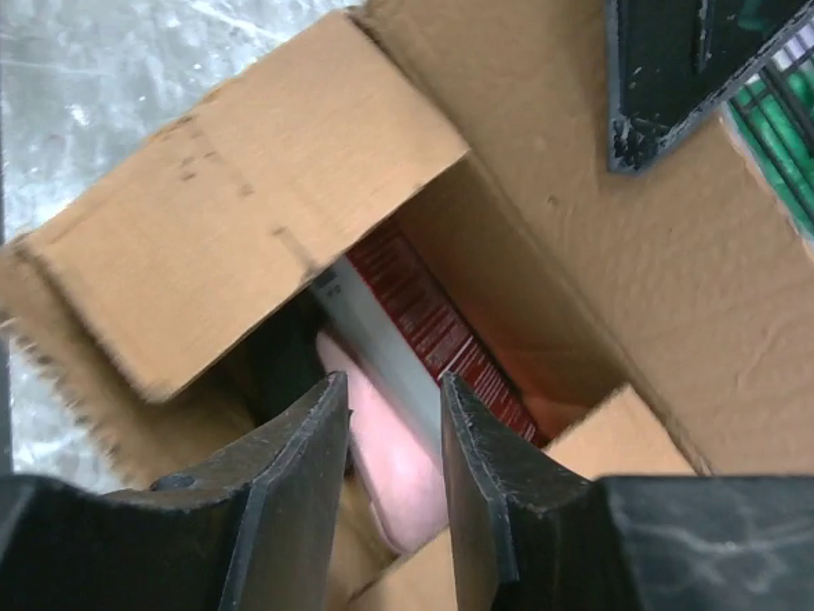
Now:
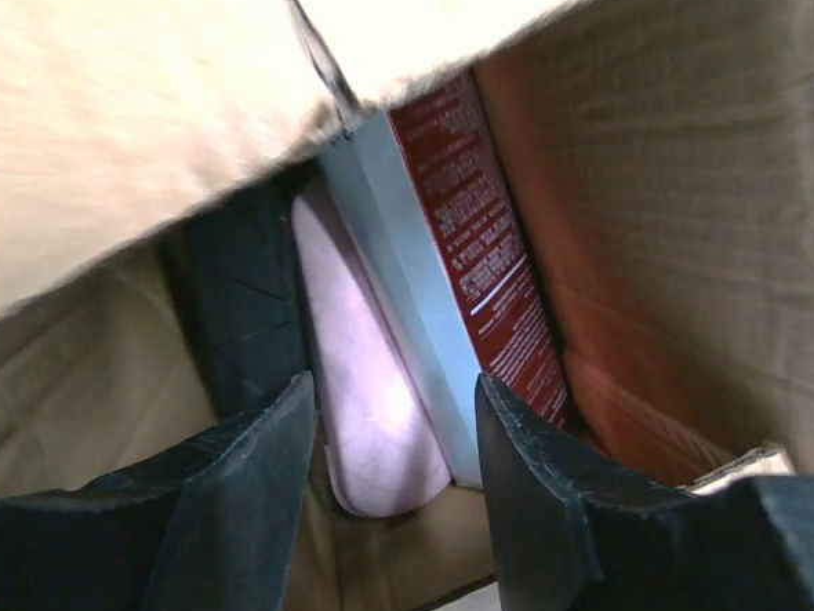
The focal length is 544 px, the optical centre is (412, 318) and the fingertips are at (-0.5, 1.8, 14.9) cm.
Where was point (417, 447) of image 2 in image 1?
[434, 490]
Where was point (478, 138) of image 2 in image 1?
[417, 273]
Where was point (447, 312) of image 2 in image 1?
[422, 379]
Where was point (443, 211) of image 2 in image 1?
[404, 318]
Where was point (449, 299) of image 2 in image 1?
[421, 371]
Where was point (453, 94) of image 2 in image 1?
[394, 252]
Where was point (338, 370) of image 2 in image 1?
[368, 442]
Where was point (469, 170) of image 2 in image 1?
[417, 292]
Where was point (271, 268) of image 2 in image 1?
[309, 375]
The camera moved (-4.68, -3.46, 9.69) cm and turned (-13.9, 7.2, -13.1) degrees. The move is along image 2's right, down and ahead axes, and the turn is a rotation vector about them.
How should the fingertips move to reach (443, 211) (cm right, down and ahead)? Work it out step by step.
In image 1: (404, 318)
Lens distortion: small
Without the rotation = (404, 318) rotated by (13.9, -7.2, 13.1) degrees = (350, 174)
Parallax in x = 350 - 443 = -93 px
Pixels from centre = 350 - 412 = -62 px
Depth = (focal length × move right - pixels from centre × move ahead) / parallax = (544 × (-4.68) - (-62) × 9.69) / (-93) = (-2545.92 - (-600.78)) / (-93) = -1945.14 / (-93) = 20.9 cm
Right of the camera = (x - centre x) × depth / focal length = (443 - 412) × 20.9 / 544 = 1.2 cm
Down from the camera = (y - centre y) × depth / focal length = (211 - 318) × 20.9 / 544 = -4.1 cm
Offset = (right, down, depth) - fingertips = (1.2, -4.1, 20.9) - (-0.5, 1.8, 14.9) = (1.7, -5.9, 6.0) cm
Between the fingers? no
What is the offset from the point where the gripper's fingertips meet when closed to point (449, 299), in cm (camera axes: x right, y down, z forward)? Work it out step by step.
In image 1: (421, 371)
Lens distortion: small
Without the rotation = (421, 371) rotated by (13.9, -7.2, 13.1) degrees = (355, 232)
Parallax in x = 355 - 449 = -94 px
Pixels from centre = 355 - 412 = -57 px
Depth = (focal length × move right - pixels from centre × move ahead) / parallax = (544 × (-4.68) - (-57) × 9.69) / (-94) = (-2545.92 - (-552.33)) / (-94) = -1993.59 / (-94) = 21.2 cm
Right of the camera = (x - centre x) × depth / focal length = (449 - 412) × 21.2 / 544 = 1.4 cm
Down from the camera = (y - centre y) × depth / focal length = (299 - 318) × 21.2 / 544 = -0.7 cm
Offset = (right, down, depth) - fingertips = (1.4, -0.7, 21.2) - (-0.5, 1.8, 14.9) = (1.9, -2.5, 6.3) cm
Between the fingers? no
